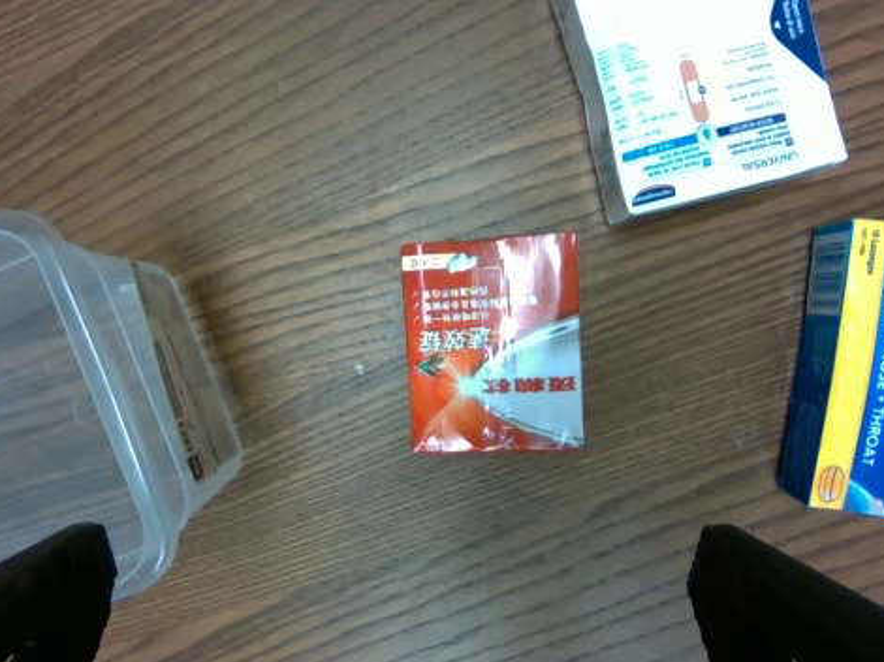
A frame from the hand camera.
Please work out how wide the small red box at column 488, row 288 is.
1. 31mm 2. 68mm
2.
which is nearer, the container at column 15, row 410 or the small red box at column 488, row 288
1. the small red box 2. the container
1.
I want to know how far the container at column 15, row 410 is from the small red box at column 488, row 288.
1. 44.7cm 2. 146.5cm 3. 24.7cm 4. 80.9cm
3.
